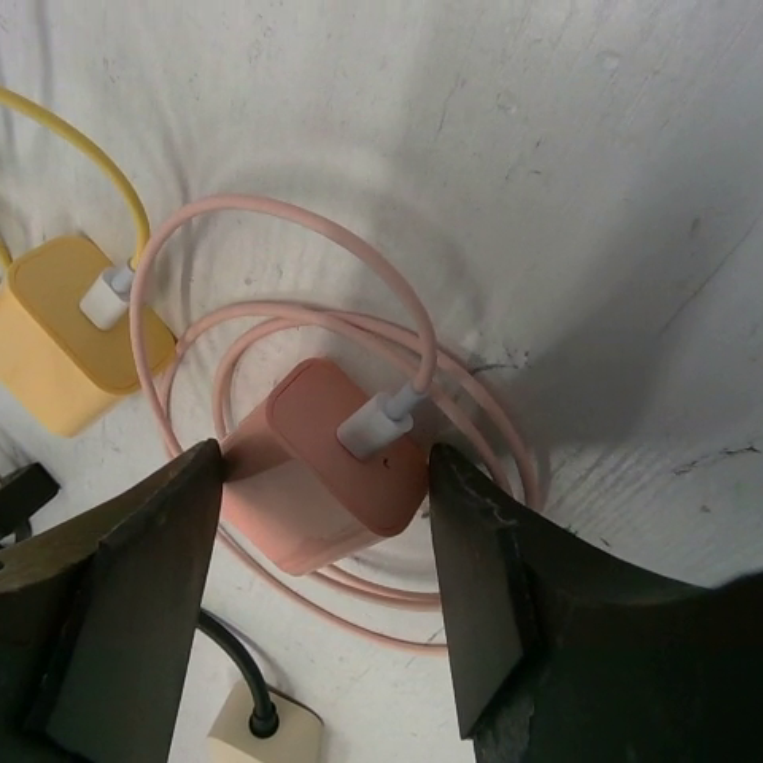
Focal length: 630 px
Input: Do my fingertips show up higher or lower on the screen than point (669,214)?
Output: lower
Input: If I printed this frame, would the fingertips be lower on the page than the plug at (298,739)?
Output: no
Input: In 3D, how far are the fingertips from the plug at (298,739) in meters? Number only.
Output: 0.192
